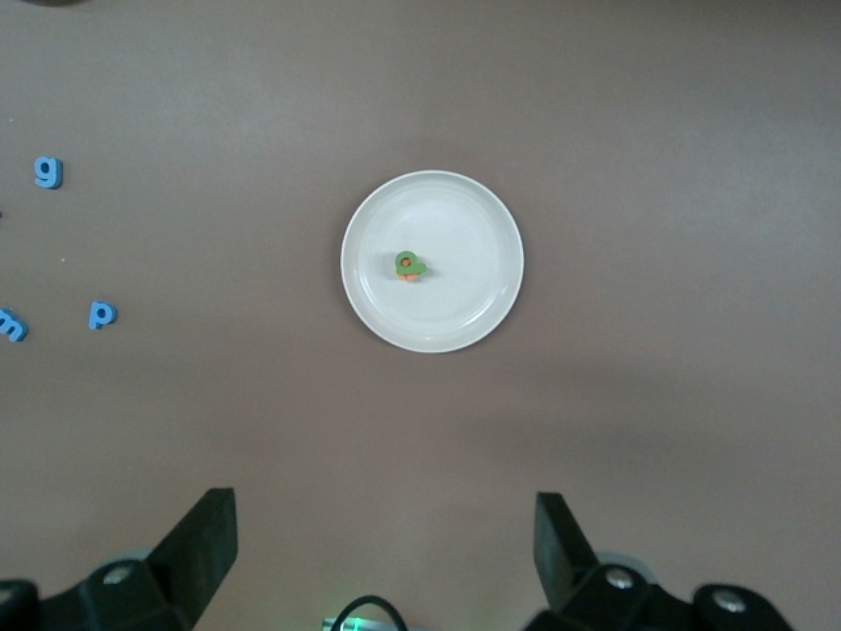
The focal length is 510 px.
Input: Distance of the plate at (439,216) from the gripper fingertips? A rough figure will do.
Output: ~17 in
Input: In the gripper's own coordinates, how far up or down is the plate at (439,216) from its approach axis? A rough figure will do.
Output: up: 5 in
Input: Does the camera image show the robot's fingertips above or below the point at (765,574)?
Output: above
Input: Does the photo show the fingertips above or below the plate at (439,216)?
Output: below
